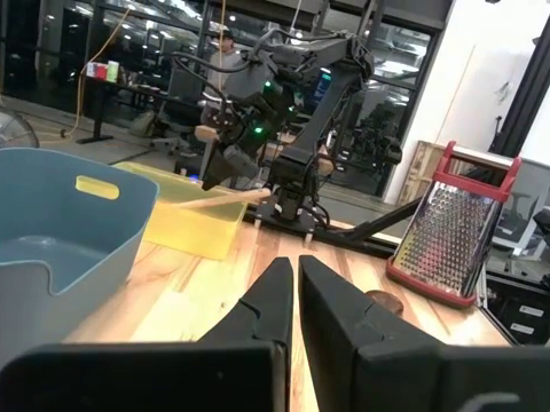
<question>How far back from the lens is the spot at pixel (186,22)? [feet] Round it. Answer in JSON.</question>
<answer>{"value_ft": 14}</answer>
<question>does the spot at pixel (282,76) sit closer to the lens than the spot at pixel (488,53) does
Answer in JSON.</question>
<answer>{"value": true}</answer>
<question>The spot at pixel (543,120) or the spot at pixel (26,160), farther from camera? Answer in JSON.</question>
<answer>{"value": "spot at pixel (543,120)"}</answer>
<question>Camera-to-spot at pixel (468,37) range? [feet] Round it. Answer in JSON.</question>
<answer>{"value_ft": 13}</answer>
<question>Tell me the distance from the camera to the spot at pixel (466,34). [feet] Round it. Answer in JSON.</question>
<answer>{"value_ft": 13}</answer>
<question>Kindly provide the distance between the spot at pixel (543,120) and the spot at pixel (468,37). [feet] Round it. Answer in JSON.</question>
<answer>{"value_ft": 4}</answer>
